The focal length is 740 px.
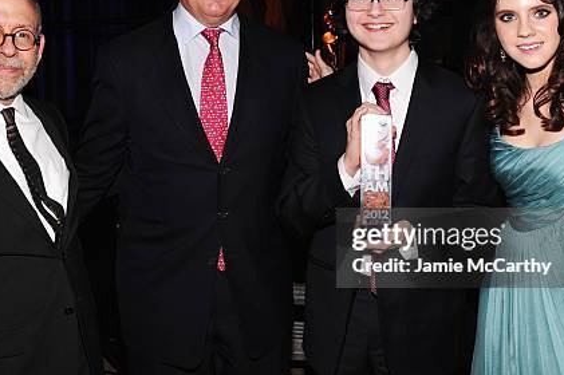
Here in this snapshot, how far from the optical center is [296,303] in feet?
10.1

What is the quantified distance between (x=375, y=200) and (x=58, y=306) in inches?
30.9

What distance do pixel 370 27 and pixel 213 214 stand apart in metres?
0.64

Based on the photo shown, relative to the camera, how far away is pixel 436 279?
1.93 meters

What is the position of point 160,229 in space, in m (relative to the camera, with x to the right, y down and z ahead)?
(-0.33, 0.11, 2.03)

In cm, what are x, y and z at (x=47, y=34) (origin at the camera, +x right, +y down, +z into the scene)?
(-146, -95, 456)

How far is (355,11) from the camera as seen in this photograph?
1924mm

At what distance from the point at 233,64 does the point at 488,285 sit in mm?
905

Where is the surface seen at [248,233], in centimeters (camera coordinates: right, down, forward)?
(-9, 13, 203)

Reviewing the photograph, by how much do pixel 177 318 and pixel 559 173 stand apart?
1.05m

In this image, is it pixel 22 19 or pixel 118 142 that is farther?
pixel 118 142

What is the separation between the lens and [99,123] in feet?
6.62

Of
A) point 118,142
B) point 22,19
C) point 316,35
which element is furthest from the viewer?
point 316,35

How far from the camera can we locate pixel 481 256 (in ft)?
6.61

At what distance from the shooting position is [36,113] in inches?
74.6

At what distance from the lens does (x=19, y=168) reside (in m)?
1.70

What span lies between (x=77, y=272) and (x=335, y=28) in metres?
0.99

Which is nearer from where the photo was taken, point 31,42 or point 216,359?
point 31,42

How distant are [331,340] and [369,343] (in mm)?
95

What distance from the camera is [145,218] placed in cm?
204

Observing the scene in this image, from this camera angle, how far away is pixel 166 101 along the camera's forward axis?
1967 millimetres

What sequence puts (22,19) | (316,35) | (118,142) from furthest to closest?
1. (316,35)
2. (118,142)
3. (22,19)

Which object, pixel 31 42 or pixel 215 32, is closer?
pixel 31 42
